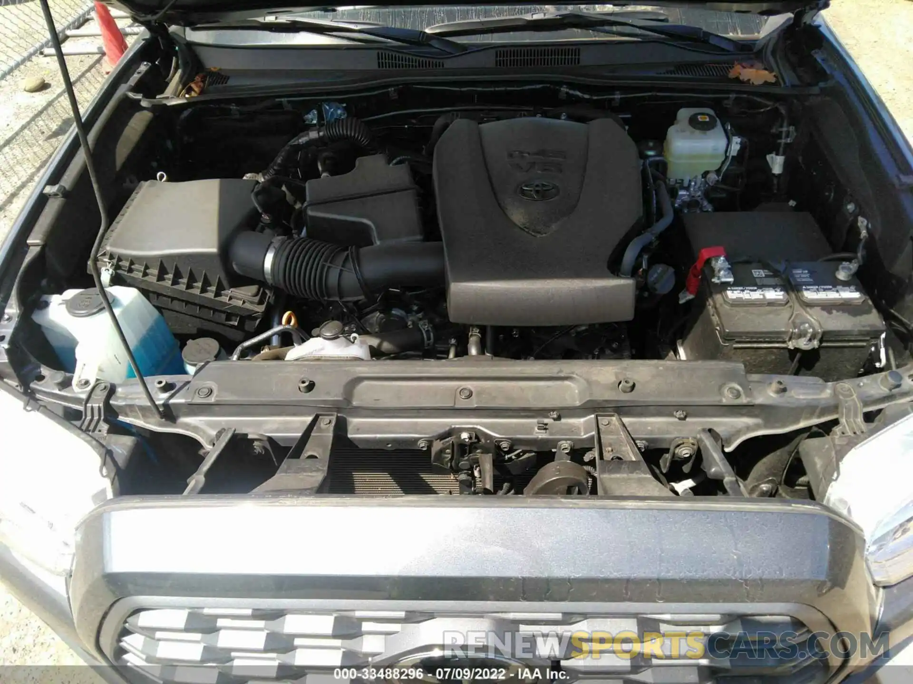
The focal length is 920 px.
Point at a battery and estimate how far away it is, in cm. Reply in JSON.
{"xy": [779, 300], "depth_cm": 140.3}
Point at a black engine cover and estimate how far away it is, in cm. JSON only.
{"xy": [537, 220], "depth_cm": 141.3}
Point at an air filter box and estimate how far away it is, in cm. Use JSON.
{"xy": [187, 253], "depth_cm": 147.5}
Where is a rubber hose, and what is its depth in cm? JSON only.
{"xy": [337, 265], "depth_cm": 144.6}
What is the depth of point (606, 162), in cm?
149.1
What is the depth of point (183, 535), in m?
1.10
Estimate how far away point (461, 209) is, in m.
1.43
